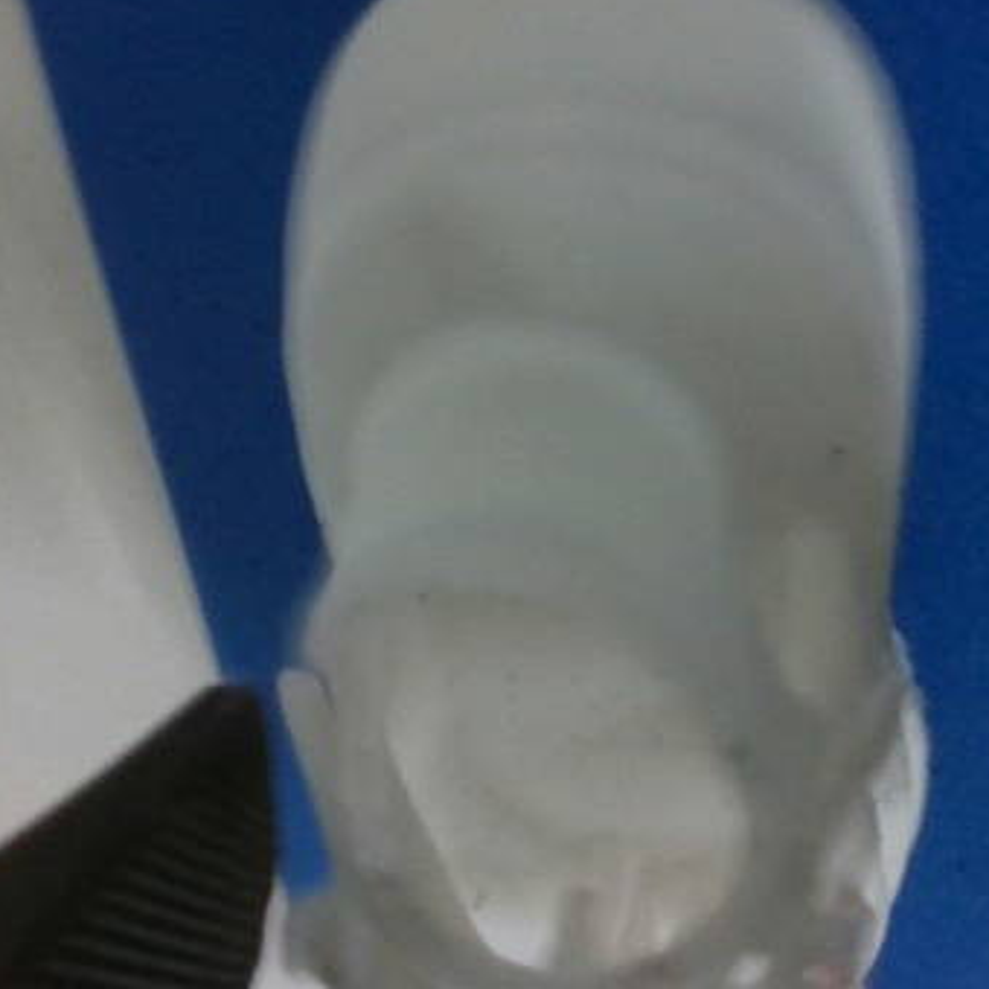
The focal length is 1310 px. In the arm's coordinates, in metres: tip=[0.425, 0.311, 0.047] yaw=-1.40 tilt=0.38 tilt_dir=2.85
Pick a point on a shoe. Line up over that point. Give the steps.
Shoe: pixel (600, 495)
Spot straight below the gripper: (666, 681)
Gap right in the image ≈ -0.009 m
Gap up in the image ≈ 0.014 m
Image right, in the arm's axes = (cos(yaw), sin(yaw)) = (cos(-1.40), sin(-1.40)) = (0.170, -0.985)
Image up, in the arm's axes = (-sin(yaw), cos(yaw)) = (0.985, 0.170)
Move = gap right * image right + gap up * image up = -0.009 * (0.170, -0.985) + 0.014 * (0.985, 0.170) = (0.012, 0.011) m
Goal = tip + move = (0.425, 0.311) + (0.012, 0.011) = (0.437, 0.322) m
Distance to move = sqrt(0.012^2 + 0.011^2) = 0.016 m
Lined up before moving (within 0.02 m)? 0.016 < 0.02, so yes
